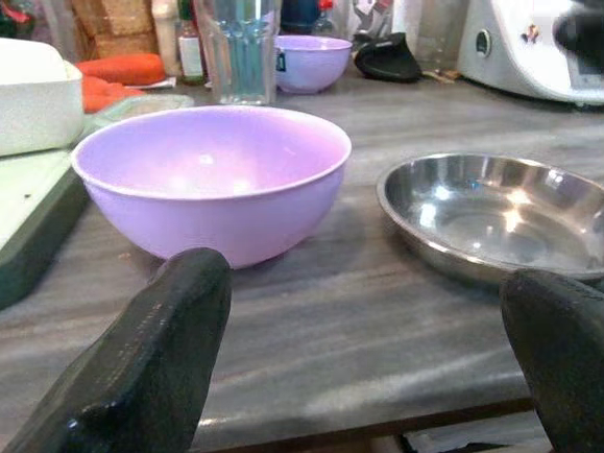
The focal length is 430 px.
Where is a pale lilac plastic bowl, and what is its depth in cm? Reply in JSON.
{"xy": [240, 182], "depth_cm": 29.1}
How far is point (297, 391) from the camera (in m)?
0.17
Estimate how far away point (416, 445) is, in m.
0.67
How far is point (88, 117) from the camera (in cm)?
33.0
